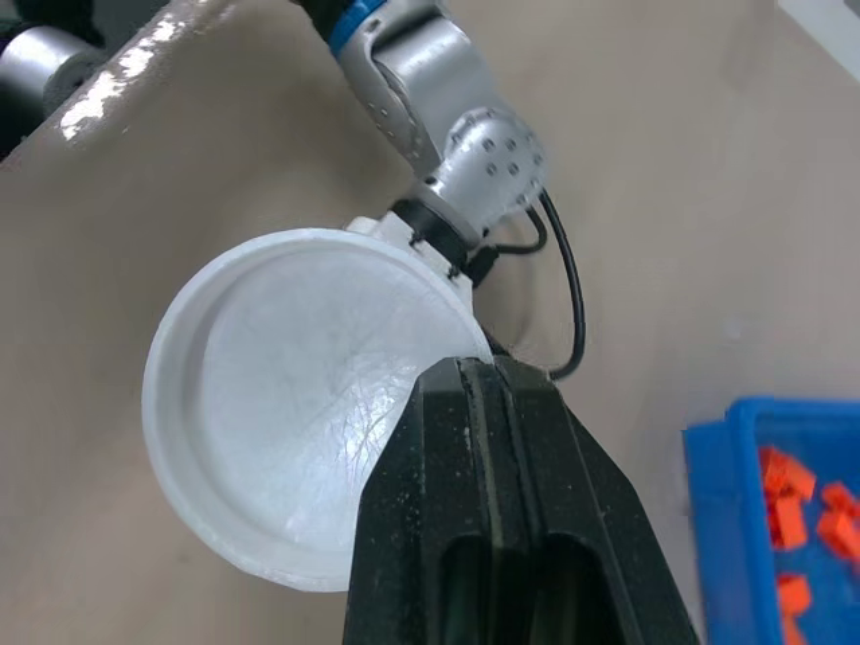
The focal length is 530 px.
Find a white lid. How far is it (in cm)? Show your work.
Pixel: (290, 350)
Endpoints: (200, 537), (387, 245)
Apparent span = sqrt((387 - 200)^2 + (537 - 245)^2) = 347 px
Real span: about 6.5 cm
Depth = focal length * real span / apparent span = 530 * 6.5 / 347 = 9.9 cm
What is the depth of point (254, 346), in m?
0.105
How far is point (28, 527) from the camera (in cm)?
20.6
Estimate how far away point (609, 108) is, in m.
0.385
